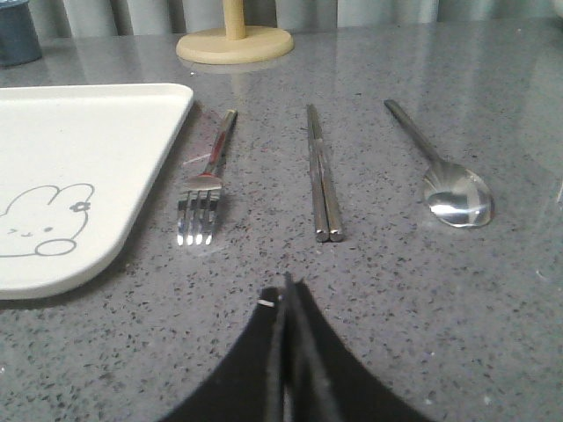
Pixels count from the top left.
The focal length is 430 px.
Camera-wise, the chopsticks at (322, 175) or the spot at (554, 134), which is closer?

chopsticks at (322, 175)

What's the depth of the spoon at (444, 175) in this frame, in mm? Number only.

256

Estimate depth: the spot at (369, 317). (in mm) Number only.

181

